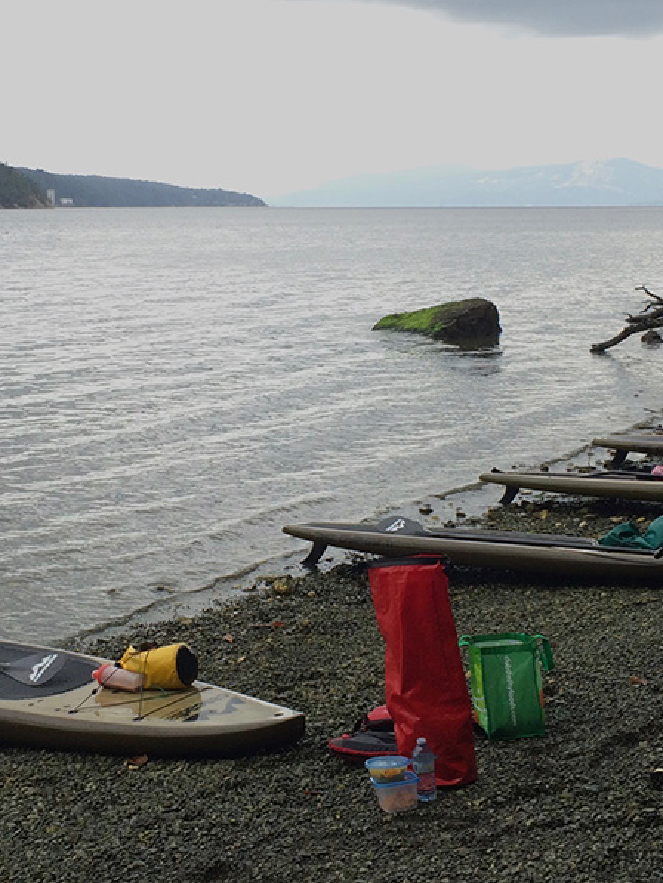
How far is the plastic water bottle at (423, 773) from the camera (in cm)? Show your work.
Opposite edges: (419, 737), (430, 801)
True span ~ 34.7 cm
Span in the image = sqrt((430 - 419)**2 + (801 - 737)**2) = 65 px
Focal length ~ 1140 px
Distance = focal length * true span / span in the image = 1140 * 34.7 / 65 = 608.6 cm
